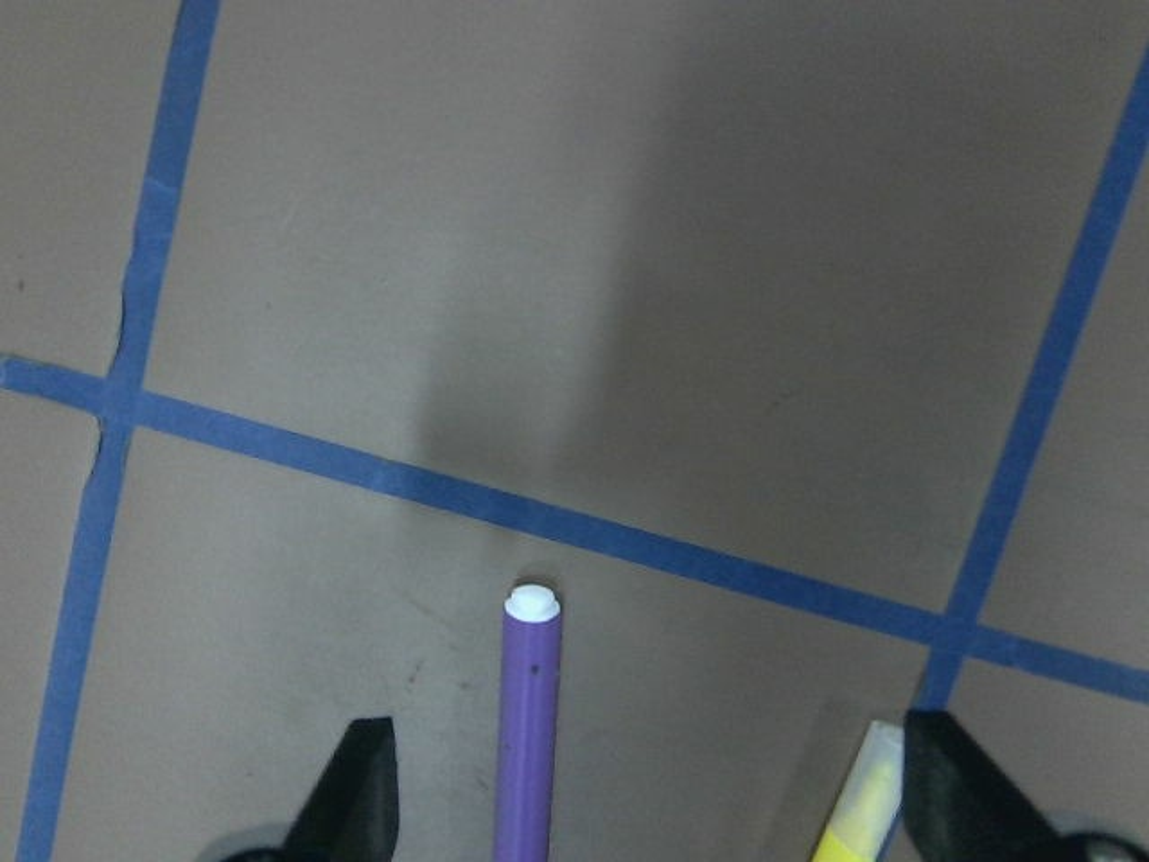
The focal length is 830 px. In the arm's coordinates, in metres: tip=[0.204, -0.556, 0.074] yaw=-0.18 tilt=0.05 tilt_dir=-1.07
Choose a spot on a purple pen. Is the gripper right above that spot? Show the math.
Purple pen: at (526, 735)
Going straight down, the gripper lands at: (615, 595)
Gap right in the image ≈ -0.026 m
Gap up in the image ≈ -0.036 m
Image right, in the arm's axes = (cos(yaw), sin(yaw)) = (cos(-0.18), sin(-0.18)) = (0.984, -0.179)
Image up, in the arm's axes = (-sin(yaw), cos(yaw)) = (0.179, 0.984)
Move = gap right × image right + gap up × image up = -0.026 × (0.984, -0.179) + (-0.036) × (0.179, 0.984) = (-0.032, -0.031) m
Target = tip + move = (0.204, -0.556) + (-0.032, -0.031) = (0.172, -0.587) m
Length of the move = √((-0.032)² + (-0.031)²) = 0.045 m
Lined up (within 0.02 m)? 0.045 ≥ 0.02, so no
